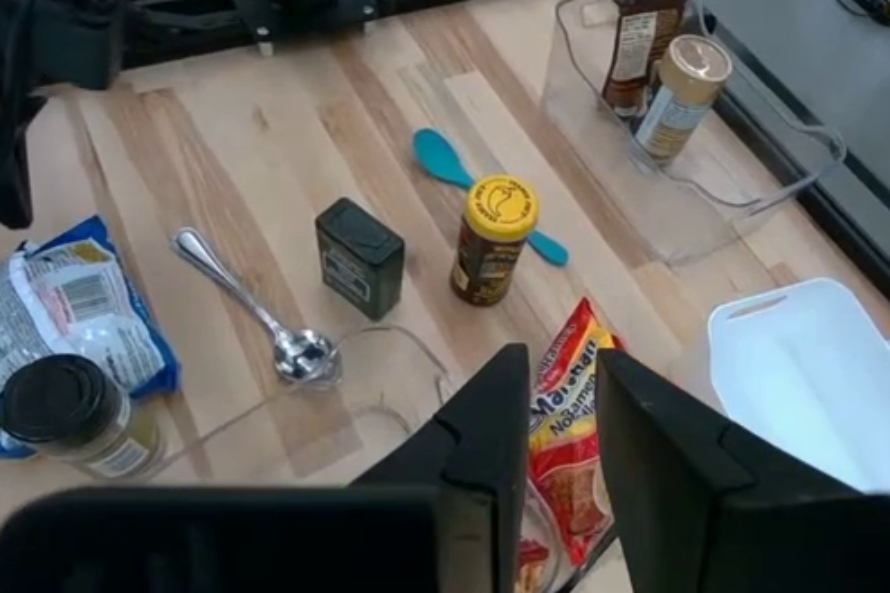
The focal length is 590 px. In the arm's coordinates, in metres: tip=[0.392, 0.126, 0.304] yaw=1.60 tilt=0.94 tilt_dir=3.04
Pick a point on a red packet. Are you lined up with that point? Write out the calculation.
Red packet: pixel (568, 393)
Spot straight below the gripper: (442, 564)
Gap right in the image: about 0.070 m
Gap up in the image: about 0.094 m
Image right, in the arm's axes = (cos(yaw), sin(yaw)) = (cos(1.60), sin(1.60)) = (-0.029, 1.000)
Image up, in the arm's axes = (-sin(yaw), cos(yaw)) = (-1.000, -0.029)
Move = gap right * image right + gap up * image up = 0.070 * (-0.029, 1.000) + 0.094 * (-1.000, -0.029) = (-0.096, 0.067) m
New position = tip + move = (0.392, 0.126) + (-0.096, 0.067) = (0.296, 0.193) m
Length of the move = sqrt((-0.096)^2 + 0.067^2) = 0.117 m
Lined up (within 0.02 m)? 0.117 >= 0.02, so no
